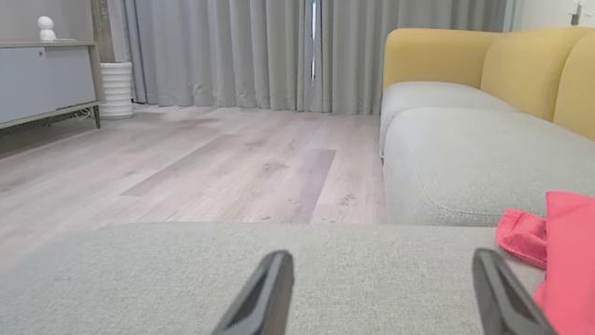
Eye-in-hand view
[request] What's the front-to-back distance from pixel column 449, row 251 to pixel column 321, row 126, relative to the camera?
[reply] 278.0 cm.
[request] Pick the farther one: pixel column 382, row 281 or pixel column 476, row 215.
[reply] Pixel column 476, row 215.
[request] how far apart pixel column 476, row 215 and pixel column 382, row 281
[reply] 36.5 cm.
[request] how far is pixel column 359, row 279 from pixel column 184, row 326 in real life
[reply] 13.8 cm.
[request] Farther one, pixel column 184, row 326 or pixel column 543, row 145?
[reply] Pixel column 543, row 145.
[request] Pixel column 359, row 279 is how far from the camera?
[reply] 36.7 cm.
